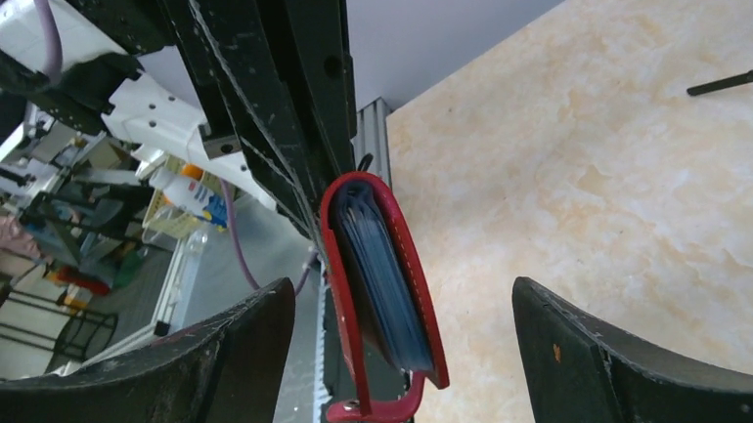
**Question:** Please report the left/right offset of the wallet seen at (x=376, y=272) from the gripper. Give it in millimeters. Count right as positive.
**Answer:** -8

